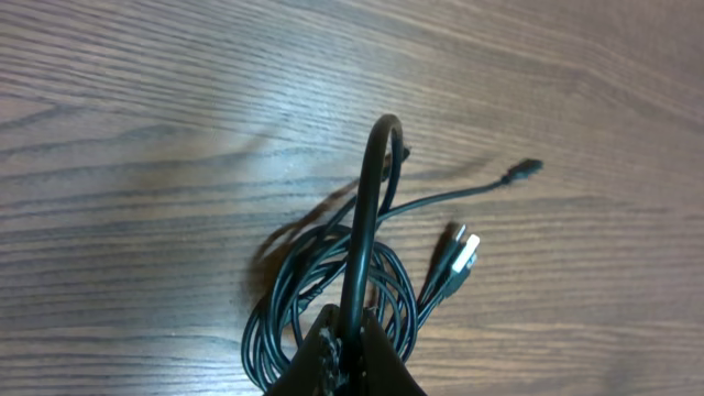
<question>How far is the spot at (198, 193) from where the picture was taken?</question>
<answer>Roughly 0.210m</answer>
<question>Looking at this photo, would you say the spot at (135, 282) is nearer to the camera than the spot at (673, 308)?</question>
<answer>Yes</answer>
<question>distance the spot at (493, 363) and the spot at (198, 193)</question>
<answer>Roughly 0.271m</answer>
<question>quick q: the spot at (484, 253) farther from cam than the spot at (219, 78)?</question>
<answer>Yes</answer>
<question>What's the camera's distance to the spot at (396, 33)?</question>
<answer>Roughly 0.239m</answer>
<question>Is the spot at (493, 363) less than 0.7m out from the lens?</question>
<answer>Yes</answer>
